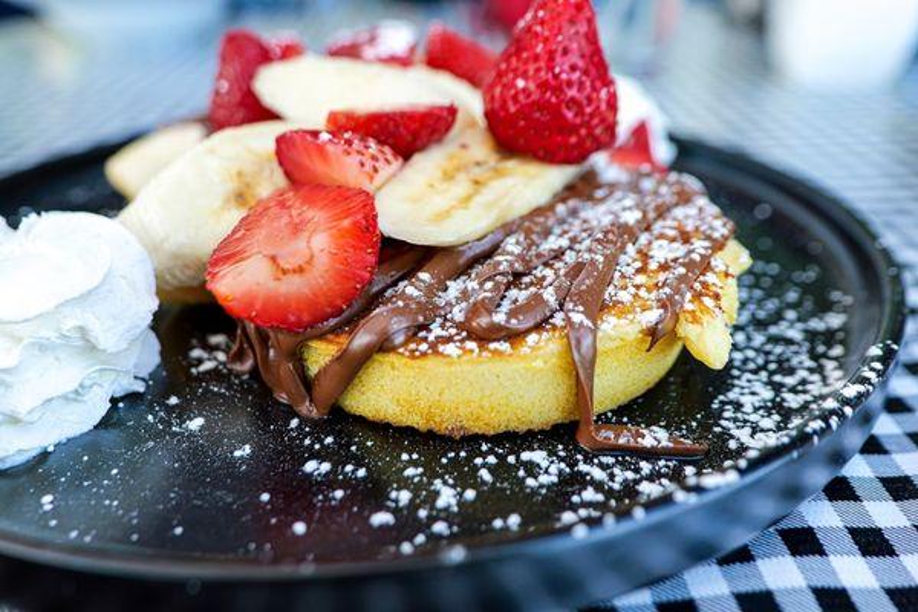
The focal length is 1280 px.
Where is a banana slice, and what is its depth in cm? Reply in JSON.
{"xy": [357, 87], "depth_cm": 30.8}
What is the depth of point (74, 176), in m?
0.368
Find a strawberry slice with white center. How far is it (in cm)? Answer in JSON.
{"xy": [297, 257], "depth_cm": 25.4}
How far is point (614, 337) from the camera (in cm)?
25.4
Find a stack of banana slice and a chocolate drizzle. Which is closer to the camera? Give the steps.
Stack of banana slice: at (303, 101), depth ≈ 30.9 cm
Chocolate drizzle: at (510, 309), depth ≈ 25.4 cm
Compare the depths: 25.4 < 30.9
Closer: chocolate drizzle
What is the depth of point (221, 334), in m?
0.293
